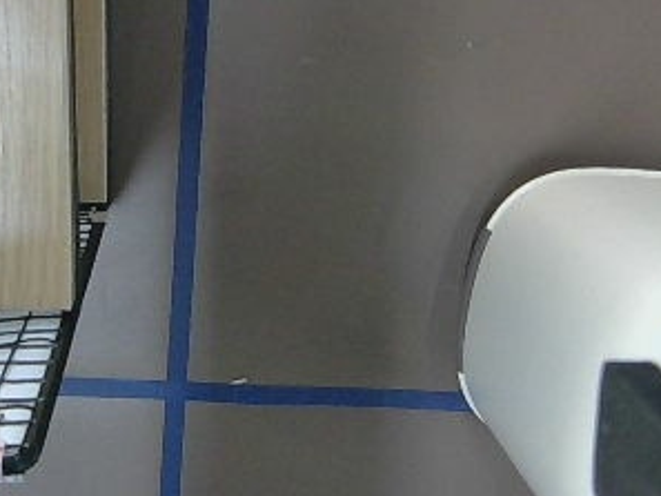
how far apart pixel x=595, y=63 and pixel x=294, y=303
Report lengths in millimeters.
179
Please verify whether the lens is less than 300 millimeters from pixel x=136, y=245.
no
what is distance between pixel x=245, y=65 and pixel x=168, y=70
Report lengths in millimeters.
36
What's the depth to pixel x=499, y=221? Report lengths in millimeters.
486
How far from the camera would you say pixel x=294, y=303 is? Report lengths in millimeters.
497
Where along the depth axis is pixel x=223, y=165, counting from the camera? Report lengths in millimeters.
475
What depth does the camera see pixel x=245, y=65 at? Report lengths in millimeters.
466
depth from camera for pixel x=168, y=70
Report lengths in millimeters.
460
